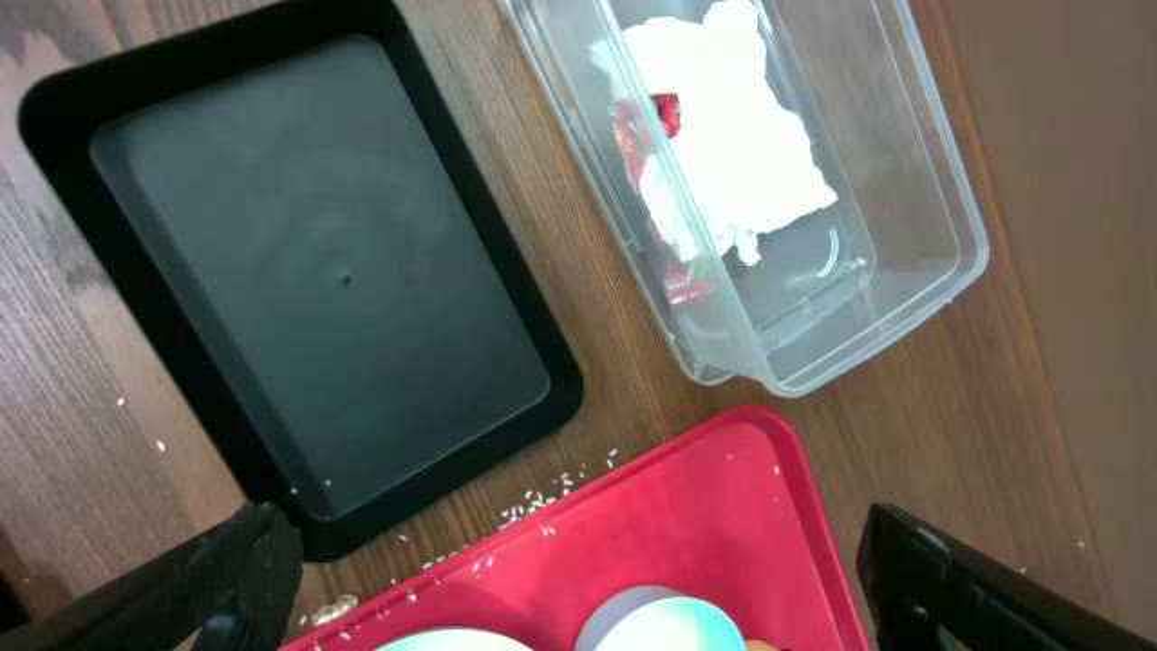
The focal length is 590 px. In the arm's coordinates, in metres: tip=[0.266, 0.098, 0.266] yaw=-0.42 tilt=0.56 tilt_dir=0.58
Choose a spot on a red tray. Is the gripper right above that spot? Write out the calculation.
Red tray: at (700, 523)
Where the gripper would land: (430, 382)
Error right in the image ≈ 0.189 m
Error up in the image ≈ -0.105 m
Image right, in the arm's axes = (cos(yaw), sin(yaw)) = (cos(-0.42), sin(-0.42)) = (0.913, -0.408)
Image up, in the arm's axes = (-sin(yaw), cos(yaw)) = (0.408, 0.913)
Move = error right × image right + error up × image up = 0.189 × (0.913, -0.408) + (-0.105) × (0.408, 0.913) = (0.130, -0.173) m
New position = tip + move = (0.266, 0.098) + (0.130, -0.173) = (0.396, -0.075) m
Distance to move = √(0.130² + (-0.173)²) = 0.216 m
Lined up (within 0.02 m)? 0.216 ≥ 0.02, so no
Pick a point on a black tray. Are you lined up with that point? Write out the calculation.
Black tray: at (250, 152)
Where the gripper would land: (430, 382)
Error right in the image ≈ -0.101 m
Error up in the image ≈ 0.131 m
Image right, in the arm's axes = (cos(yaw), sin(yaw)) = (cos(-0.42), sin(-0.42)) = (0.913, -0.408)
Image up, in the arm's axes = (-sin(yaw), cos(yaw)) = (0.408, 0.913)
Move = error right × image right + error up × image up = -0.101 × (0.913, -0.408) + 0.131 × (0.408, 0.913) = (-0.039, 0.161) m
New position = tip + move = (0.266, 0.098) + (-0.039, 0.161) = (0.227, 0.259) m
Distance to move = √((-0.039)² + 0.161²) = 0.166 m
Lined up (within 0.02 m)? 0.166 ≥ 0.02, so no
